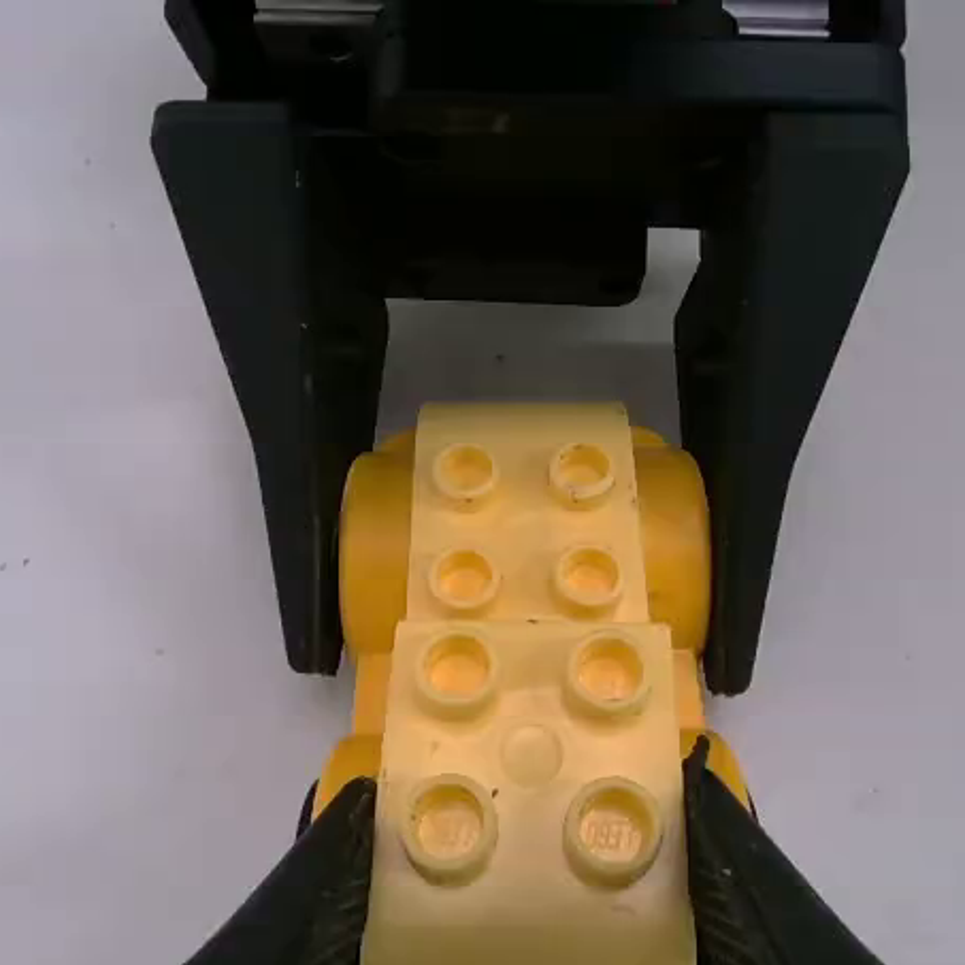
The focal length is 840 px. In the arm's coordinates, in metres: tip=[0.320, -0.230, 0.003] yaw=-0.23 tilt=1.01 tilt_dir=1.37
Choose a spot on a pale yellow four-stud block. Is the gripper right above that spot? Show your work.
Pale yellow four-stud block: at (531, 940)
Going straight down, the gripper lands at: (531, 821)
Gap right in the image ≈ 0.001 m
Gap up in the image ≈ -0.012 m
Image right, in the arm's axes = (cos(yaw), sin(yaw)) = (cos(-0.23), sin(-0.23)) = (0.974, -0.228)
Image up, in the arm's axes = (-sin(yaw), cos(yaw)) = (0.228, 0.974)
Move = gap right * image right + gap up * image up = 0.001 * (0.974, -0.228) + (-0.012) * (0.228, 0.974) = (-0.002, -0.012) m
Goal = tip + move = (0.320, -0.230) + (-0.002, -0.012) = (0.318, -0.242) m
Length of the move = sqrt((-0.002)^2 + (-0.012)^2) = 0.012 m
Lined up (within 0.02 m)? 0.012 < 0.02, so yes
